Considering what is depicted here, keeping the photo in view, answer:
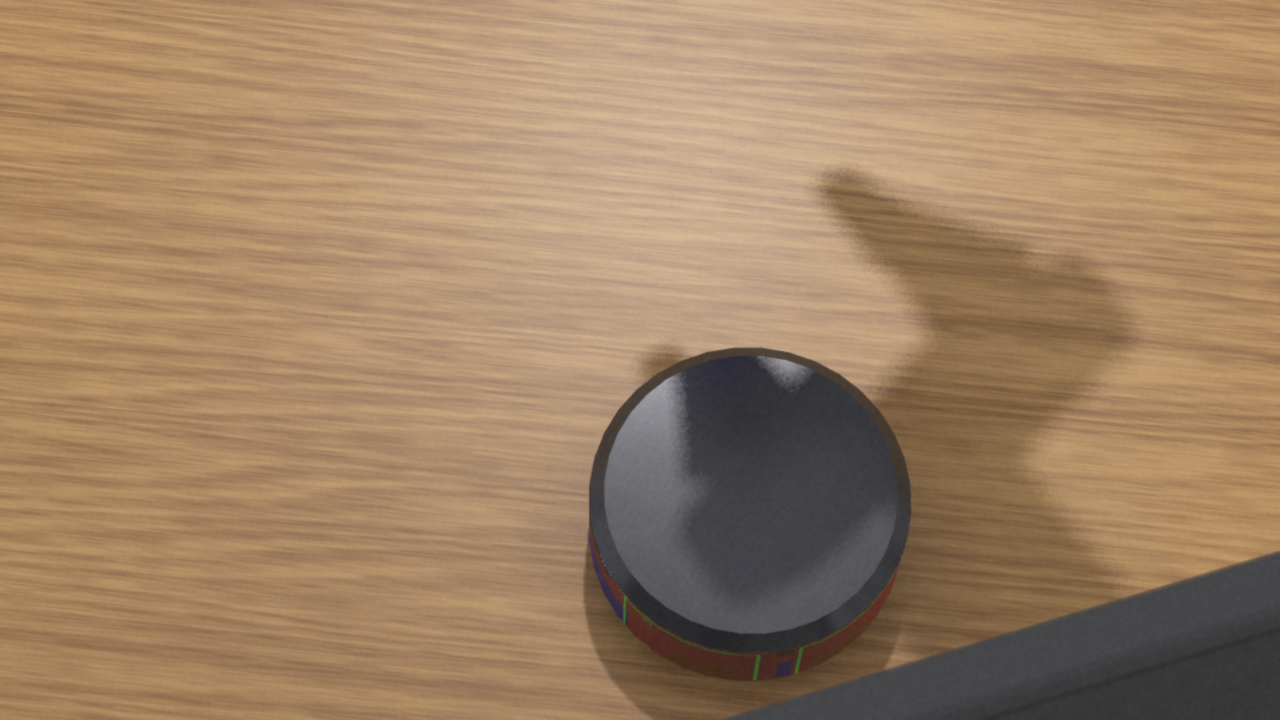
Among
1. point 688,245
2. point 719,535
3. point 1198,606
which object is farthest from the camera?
point 688,245

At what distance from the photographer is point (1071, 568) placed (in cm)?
87.6

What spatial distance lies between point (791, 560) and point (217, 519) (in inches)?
6.27

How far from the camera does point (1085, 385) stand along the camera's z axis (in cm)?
89.6

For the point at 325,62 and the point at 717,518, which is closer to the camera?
the point at 717,518

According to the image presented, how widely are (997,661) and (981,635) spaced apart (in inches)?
18.02

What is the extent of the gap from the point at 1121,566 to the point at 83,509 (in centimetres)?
28.3

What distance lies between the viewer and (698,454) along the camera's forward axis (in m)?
0.85

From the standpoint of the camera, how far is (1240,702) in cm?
46.2

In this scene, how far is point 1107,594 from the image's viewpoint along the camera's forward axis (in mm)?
874

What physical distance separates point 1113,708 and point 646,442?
41.8cm

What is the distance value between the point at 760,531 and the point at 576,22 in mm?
177

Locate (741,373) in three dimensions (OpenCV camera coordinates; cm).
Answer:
(2.7, 0.4, 85.8)

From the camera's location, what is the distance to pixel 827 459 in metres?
0.85

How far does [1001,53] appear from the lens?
3.060ft

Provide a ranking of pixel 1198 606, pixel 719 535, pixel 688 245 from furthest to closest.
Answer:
pixel 688 245 → pixel 719 535 → pixel 1198 606

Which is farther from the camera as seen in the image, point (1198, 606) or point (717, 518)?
point (717, 518)

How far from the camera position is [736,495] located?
0.85 metres

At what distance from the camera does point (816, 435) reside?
852 mm

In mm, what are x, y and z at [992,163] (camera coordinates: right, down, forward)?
(100, -56, 920)

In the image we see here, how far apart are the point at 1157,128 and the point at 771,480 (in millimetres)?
169

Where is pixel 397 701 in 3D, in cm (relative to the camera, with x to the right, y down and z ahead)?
(-6.5, 9.1, 86.0)
